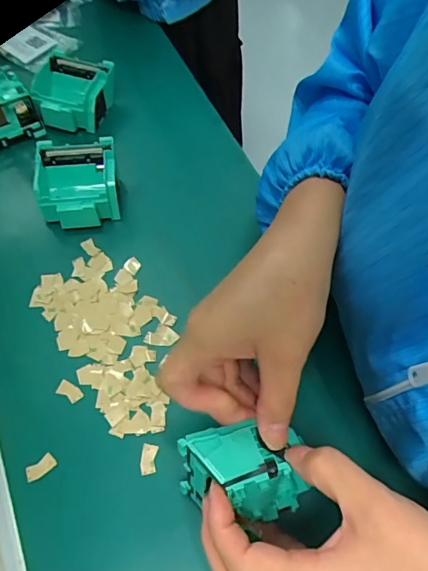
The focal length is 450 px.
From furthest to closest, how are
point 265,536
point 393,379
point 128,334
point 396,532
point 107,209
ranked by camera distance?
point 107,209 > point 128,334 > point 265,536 > point 393,379 > point 396,532

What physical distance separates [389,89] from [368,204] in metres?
0.059

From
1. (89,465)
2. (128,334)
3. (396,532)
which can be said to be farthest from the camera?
(128,334)

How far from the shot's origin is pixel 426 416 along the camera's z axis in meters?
0.227

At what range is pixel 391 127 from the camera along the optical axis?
0.756ft

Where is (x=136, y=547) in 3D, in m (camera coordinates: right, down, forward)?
(-0.053, 0.178, 0.306)

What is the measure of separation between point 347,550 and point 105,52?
18.77 inches

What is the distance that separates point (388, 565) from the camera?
0.679ft

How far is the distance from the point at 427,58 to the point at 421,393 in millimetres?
161

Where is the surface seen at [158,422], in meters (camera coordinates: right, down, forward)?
(-0.042, 0.103, 0.340)

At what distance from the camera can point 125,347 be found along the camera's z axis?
14.54 inches

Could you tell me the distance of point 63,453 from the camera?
32.7cm

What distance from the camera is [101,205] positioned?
0.405m

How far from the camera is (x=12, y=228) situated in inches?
16.76

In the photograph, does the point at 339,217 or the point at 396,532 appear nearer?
the point at 396,532

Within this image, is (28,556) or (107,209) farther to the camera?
(107,209)

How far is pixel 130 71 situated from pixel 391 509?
17.64 inches

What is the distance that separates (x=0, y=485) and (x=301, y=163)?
0.305 m

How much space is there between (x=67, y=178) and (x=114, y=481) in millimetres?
267

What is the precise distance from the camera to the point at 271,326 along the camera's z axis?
242mm

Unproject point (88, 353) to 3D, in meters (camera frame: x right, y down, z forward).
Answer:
(-0.101, 0.055, 0.365)

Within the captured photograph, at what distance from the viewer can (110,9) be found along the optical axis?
0.535 metres
